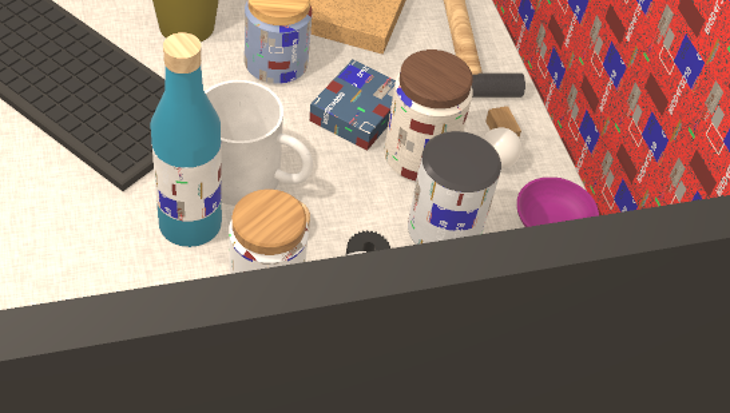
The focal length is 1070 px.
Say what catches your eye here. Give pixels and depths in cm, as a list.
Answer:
- bowl [554,202]: 109.5 cm
- bottle [186,149]: 91.5 cm
- mug [254,157]: 100.8 cm
- box [348,2]: 122.6 cm

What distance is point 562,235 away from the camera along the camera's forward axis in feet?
1.342

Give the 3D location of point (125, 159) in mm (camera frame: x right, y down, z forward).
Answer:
(-236, -46, 1060)

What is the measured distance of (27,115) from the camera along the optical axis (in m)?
1.096

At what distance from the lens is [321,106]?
3.664 feet

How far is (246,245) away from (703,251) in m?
0.526

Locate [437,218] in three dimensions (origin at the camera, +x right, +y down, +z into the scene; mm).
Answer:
(68, 11, 996)

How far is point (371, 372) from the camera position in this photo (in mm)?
426

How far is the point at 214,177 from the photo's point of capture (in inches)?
37.98

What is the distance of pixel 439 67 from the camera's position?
1.032m

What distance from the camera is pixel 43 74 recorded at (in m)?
1.126

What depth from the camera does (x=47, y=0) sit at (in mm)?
1196
